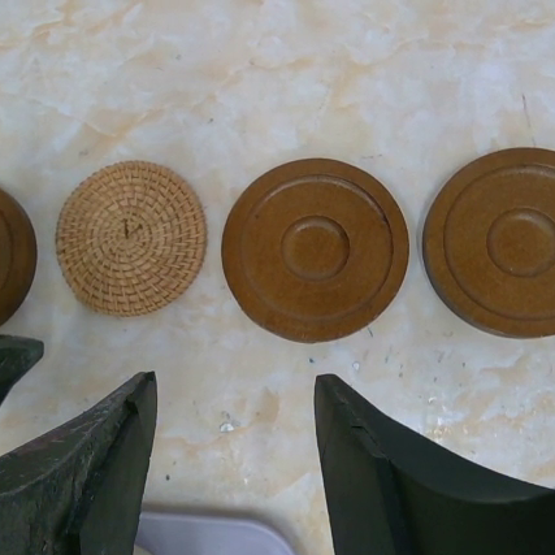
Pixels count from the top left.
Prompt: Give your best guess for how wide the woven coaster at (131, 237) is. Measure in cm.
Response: Looks like 9.6 cm.

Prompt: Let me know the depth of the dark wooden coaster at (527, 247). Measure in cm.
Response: 28.8 cm or so.

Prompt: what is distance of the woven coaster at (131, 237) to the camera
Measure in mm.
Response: About 317 mm.

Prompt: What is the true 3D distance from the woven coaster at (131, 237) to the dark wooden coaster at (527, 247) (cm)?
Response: About 23.3 cm apart.

